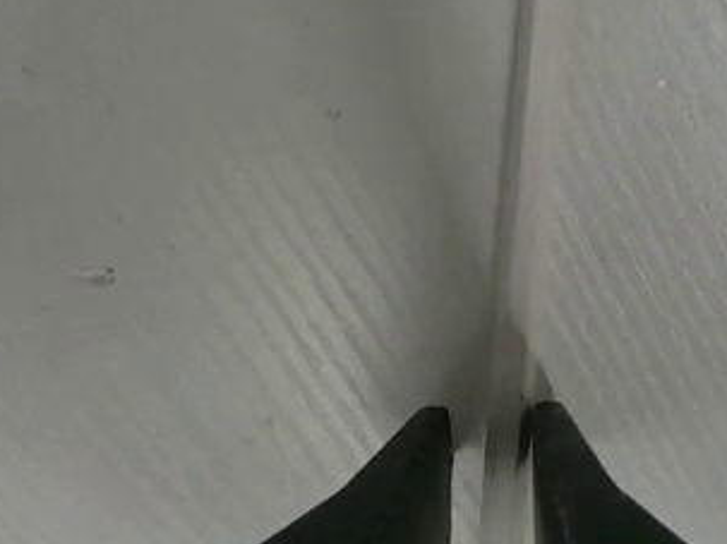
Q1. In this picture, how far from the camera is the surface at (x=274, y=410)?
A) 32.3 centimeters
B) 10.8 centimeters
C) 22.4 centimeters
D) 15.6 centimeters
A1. D)

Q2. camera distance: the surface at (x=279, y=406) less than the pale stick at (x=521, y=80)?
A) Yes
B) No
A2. B)

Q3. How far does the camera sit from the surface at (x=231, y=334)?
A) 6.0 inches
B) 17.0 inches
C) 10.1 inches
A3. A)

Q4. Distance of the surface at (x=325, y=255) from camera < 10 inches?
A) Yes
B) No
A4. A)

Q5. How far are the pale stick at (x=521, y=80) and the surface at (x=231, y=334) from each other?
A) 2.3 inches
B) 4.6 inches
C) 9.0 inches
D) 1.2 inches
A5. A)

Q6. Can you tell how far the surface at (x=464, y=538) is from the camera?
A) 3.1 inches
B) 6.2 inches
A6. B)

